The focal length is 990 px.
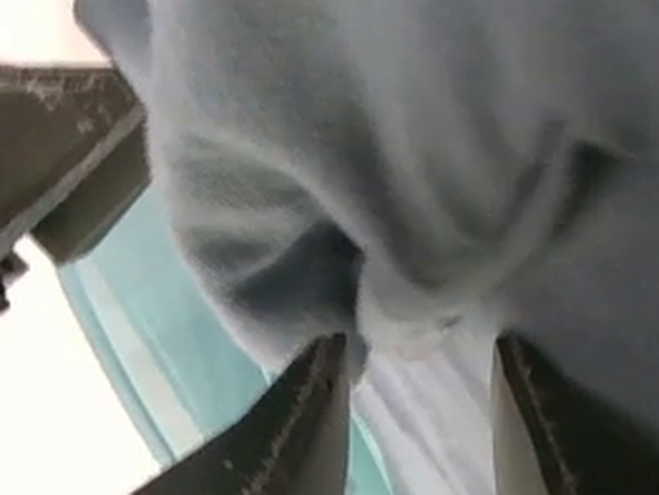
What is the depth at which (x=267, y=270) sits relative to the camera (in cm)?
17.4

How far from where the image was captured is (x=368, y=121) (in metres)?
0.14

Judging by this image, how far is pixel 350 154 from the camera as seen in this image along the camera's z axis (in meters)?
0.14

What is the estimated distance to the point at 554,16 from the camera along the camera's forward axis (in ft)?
0.36

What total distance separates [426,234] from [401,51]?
1.11 inches

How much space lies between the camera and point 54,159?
24.1cm

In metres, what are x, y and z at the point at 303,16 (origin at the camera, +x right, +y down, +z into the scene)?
(-0.004, -0.033, 0.141)

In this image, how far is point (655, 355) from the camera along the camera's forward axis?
124 mm

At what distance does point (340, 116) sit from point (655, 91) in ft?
0.17

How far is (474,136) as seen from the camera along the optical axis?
5.14 inches

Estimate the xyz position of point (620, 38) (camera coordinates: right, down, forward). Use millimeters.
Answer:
(32, -23, 106)

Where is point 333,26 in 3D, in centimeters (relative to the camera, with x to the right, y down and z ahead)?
(0.0, -3.1, 13.9)

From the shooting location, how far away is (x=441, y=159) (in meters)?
0.14

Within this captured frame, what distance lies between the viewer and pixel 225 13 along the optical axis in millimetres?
145

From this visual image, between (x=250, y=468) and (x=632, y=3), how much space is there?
65 millimetres
